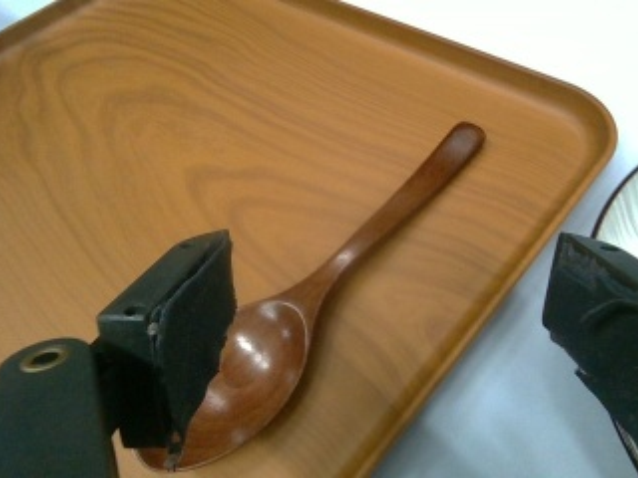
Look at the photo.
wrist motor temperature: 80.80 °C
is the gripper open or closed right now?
it's open
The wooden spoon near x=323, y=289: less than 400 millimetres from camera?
yes
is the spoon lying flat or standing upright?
lying flat
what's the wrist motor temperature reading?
80.80 °C
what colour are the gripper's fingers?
black
